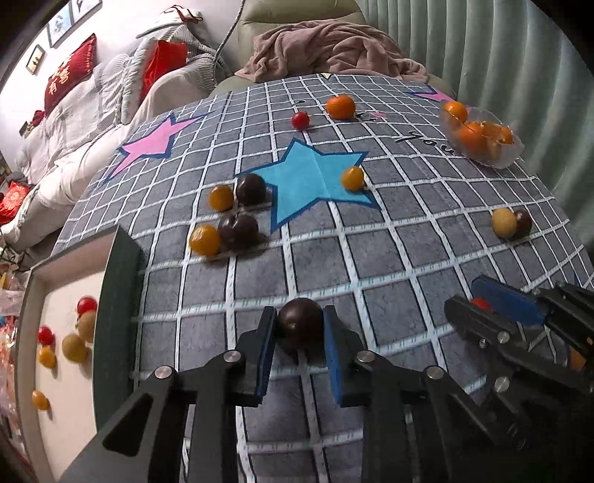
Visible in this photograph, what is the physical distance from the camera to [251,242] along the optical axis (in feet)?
0.514

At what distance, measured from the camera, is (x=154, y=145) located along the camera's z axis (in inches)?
11.83

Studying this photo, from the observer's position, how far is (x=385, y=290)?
132 mm

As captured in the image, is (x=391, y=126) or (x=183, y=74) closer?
(x=391, y=126)

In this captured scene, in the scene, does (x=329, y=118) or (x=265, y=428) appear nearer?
(x=265, y=428)

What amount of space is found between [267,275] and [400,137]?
0.228 meters

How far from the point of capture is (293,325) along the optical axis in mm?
105

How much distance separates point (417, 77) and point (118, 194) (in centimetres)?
97.1

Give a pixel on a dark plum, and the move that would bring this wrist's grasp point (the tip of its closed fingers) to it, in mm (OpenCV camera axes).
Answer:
(300, 322), offset (1, -2, -25)

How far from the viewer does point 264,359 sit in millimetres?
81

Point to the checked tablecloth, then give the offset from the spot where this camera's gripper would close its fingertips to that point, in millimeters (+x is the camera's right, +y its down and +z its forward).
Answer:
[408,245], offset (77, -41, 18)

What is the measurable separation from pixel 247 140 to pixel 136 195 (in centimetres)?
15.5

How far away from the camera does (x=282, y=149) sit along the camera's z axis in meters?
0.229

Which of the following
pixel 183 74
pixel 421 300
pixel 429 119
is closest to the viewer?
pixel 421 300

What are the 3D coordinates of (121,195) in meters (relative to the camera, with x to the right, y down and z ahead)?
(-0.236, -0.078, 0.230)

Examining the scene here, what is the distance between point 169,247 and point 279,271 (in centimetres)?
9.9

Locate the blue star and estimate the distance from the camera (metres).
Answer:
[312,178], 0.196 metres

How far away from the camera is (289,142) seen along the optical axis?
23.6 centimetres

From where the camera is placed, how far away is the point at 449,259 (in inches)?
5.46

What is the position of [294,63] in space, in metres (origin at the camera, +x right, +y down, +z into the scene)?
(-0.020, -0.685, 0.612)
